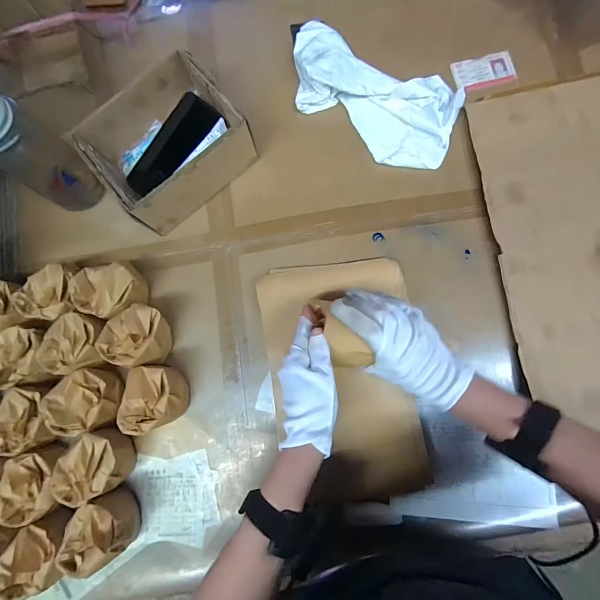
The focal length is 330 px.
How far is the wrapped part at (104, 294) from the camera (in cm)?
46.7
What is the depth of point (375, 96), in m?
0.467
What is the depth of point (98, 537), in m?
0.382
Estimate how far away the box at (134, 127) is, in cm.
47.2
